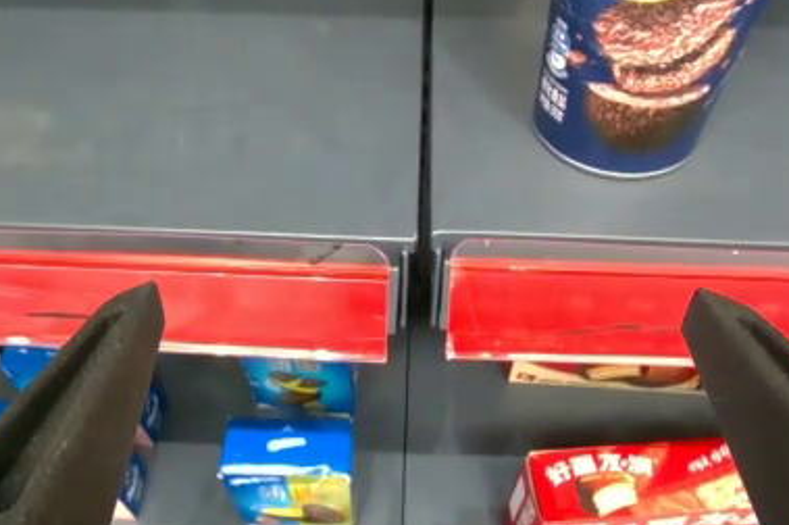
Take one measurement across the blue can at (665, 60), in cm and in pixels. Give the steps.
Actual span ≈ 6.3 cm
Opposite edges: (547, 43), (730, 70)
Apparent span = √((730 − 547)² + (70 − 43)²) = 185 px
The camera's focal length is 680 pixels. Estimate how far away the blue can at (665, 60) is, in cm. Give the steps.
Depth = focal length × actual span ÷ apparent span = 680 × 6.3 ÷ 185 = 23.2 cm
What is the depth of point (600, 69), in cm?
23.2
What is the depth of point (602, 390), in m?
0.66
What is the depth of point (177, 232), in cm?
25.7
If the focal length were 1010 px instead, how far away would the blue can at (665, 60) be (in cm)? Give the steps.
Depth = focal length × actual span ÷ apparent span = 1010 × 6.3 ÷ 185 = 34.4 cm
